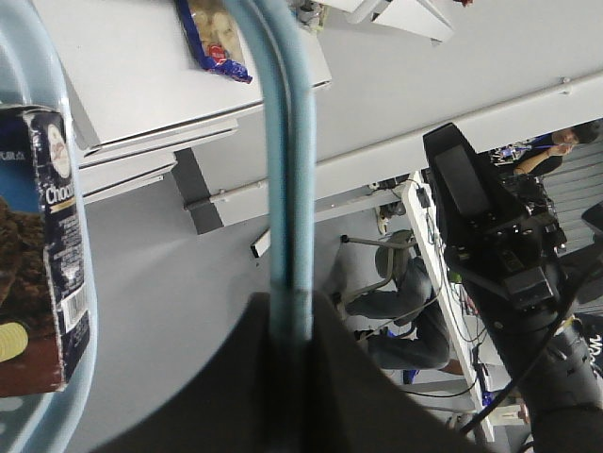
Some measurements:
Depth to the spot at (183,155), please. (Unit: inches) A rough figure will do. 59 inches.
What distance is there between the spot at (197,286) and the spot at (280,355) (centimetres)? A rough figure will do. 150 centimetres.
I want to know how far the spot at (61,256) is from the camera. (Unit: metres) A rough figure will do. 0.22 metres.
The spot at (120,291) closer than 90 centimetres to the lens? No.
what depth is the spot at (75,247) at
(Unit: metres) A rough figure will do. 0.24 metres.
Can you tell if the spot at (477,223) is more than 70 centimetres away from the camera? No.
